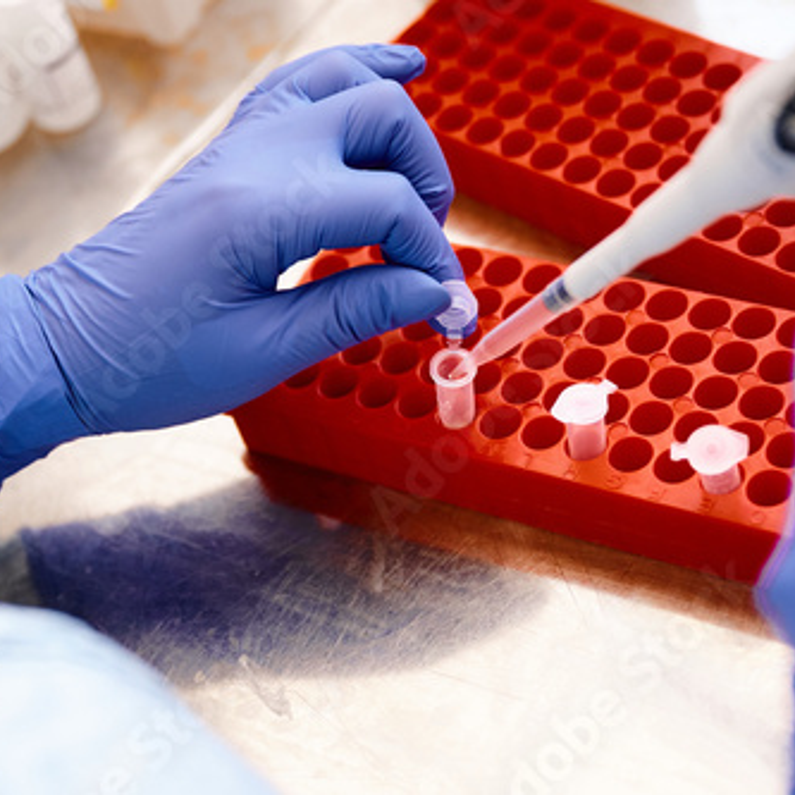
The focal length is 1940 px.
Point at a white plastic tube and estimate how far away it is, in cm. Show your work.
Location: (454, 387)
Opposite edges: (450, 349), (459, 426)
Size in pixels = sqrt((459 - 450)^2 + (426 - 349)^2) = 78 px
True size: about 2.1 cm
Distance = focal length * true size / size in pixels = 1940 * 2.1 / 78 = 52.2 cm
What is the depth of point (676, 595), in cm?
51.6
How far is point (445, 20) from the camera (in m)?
0.638
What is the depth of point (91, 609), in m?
0.536
